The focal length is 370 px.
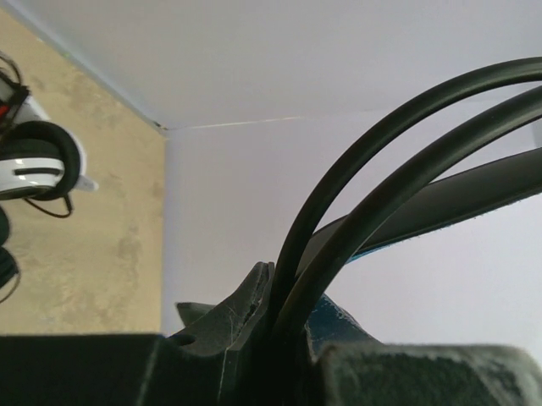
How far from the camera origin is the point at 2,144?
417mm

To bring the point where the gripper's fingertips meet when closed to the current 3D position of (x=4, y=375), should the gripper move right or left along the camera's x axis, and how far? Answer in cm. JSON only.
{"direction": "left", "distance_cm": 2.9}

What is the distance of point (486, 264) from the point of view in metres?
0.789

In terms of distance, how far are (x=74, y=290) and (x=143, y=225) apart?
24.6 cm

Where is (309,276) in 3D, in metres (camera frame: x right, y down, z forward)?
(0.009, 0.017, 0.084)

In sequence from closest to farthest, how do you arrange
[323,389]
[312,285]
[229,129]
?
[323,389], [312,285], [229,129]

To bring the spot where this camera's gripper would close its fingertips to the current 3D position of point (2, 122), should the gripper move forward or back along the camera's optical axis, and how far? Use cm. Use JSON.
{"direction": "forward", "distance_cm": 28.0}

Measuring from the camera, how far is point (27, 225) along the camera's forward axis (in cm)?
53.3

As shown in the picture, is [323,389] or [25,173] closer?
[323,389]

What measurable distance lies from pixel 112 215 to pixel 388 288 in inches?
23.87

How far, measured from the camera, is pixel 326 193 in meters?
0.094

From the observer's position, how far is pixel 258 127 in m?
0.964

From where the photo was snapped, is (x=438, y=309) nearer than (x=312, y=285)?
No

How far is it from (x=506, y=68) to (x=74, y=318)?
0.678m

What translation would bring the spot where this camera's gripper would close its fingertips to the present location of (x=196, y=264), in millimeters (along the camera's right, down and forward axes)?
(-186, 125, 767)

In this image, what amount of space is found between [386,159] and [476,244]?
0.952 ft

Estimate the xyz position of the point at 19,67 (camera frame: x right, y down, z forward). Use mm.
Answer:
(-350, -190, 541)

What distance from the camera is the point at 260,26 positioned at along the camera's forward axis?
0.602 m

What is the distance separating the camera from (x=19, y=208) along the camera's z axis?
1.715ft

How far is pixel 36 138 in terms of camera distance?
18.58 inches

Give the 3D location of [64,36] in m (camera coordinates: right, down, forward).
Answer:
(-0.330, -0.268, 0.617)

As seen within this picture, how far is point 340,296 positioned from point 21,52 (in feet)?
2.384

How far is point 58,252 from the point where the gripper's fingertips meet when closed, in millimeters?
549

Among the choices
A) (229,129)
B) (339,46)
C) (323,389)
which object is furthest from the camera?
(229,129)

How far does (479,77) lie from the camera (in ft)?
0.277

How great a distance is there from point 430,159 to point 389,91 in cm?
82.7

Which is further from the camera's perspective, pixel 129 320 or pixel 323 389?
pixel 129 320
